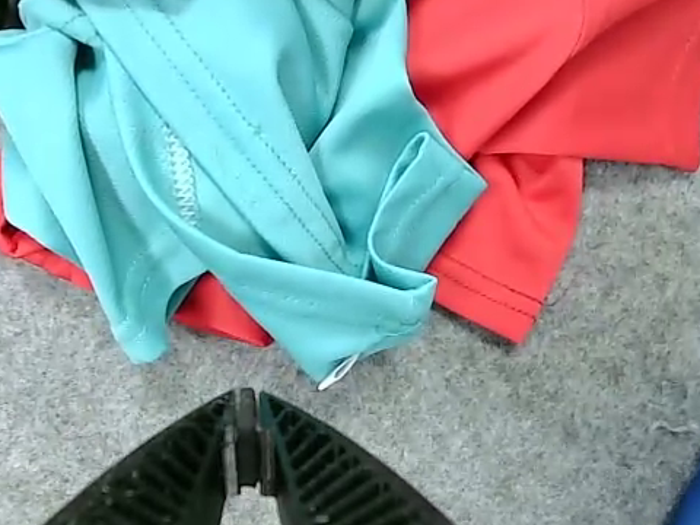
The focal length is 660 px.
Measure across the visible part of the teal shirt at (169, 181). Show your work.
Real size: about 12.3 cm
Edge pixels: (37, 239), (406, 79)
Size in pixels = sqrt((406 - 37)^2 + (239 - 79)^2) = 402 px
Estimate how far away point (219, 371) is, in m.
0.25
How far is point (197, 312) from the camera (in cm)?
23.5
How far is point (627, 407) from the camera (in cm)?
25.8
